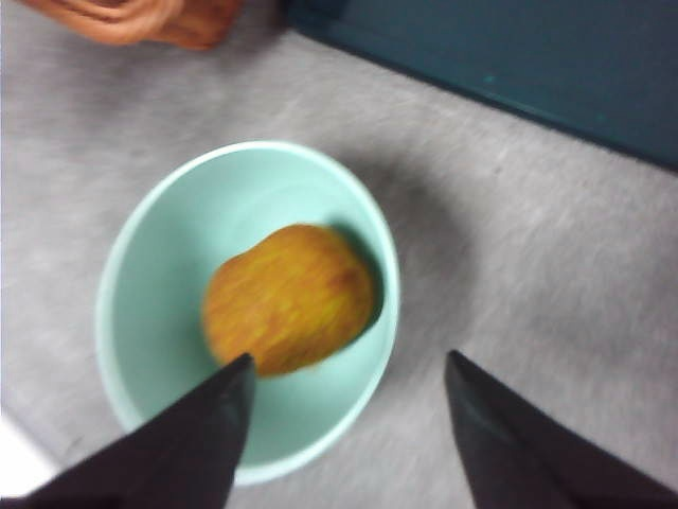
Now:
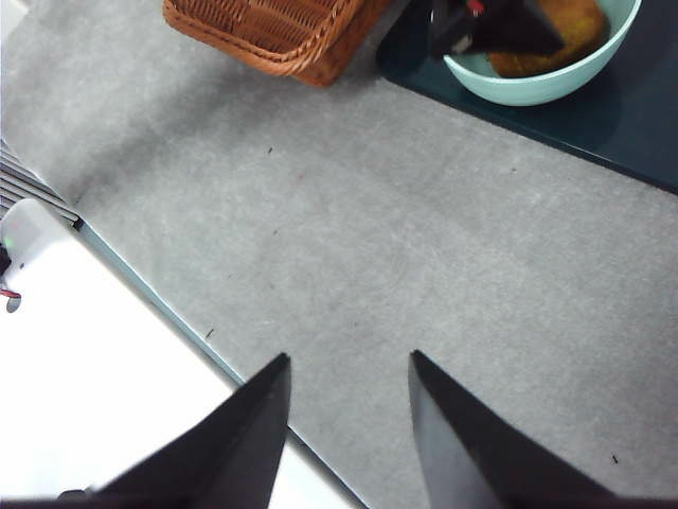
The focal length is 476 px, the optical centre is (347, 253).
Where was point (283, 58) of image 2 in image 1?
[118, 14]
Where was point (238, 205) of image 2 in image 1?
[100, 241]
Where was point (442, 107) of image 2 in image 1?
[383, 74]
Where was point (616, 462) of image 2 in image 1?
out of view
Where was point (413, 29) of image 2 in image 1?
out of view
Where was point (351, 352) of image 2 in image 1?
hidden
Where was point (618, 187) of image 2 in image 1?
[664, 193]
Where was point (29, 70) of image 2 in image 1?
out of view
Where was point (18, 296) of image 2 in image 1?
out of view
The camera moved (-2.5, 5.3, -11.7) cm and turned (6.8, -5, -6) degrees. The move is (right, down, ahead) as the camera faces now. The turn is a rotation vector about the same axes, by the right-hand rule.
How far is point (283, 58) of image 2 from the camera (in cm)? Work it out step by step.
In image 1: (118, 14)
Lens distortion: small
Corrected for the turn = (118, 14) rotated by (-6.8, 5, 6) degrees = (198, 69)
Disparity in x = 198 − 283 = -85 px
Pixels from centre = 198 − 347 = -149 px
Depth = (focal length × move right − pixels from centre × move ahead) ÷ disparity = (476 × (-2.5) − (-149) × (-11.7)) ÷ (-85) = (-1190 − 1743.3) ÷ (-85) = -2933.3 ÷ (-85) = 34.5 cm
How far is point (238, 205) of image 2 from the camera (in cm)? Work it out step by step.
In image 1: (100, 241)
Lens distortion: small
Corrected for the turn = (100, 241) rotated by (-6.8, 5, 6) degrees = (150, 274)
Disparity in x = 150 − 238 = -88 px
Pixels from centre = 150 − 347 = -197 px
Depth = (focal length × move right − pixels from centre × move ahead) ÷ disparity = (476 × (-2.5) − (-197) × (-11.7)) ÷ (-88) = (-1190 − 2304.9) ÷ (-88) = -3494.9 ÷ (-88) = 39.7 cm
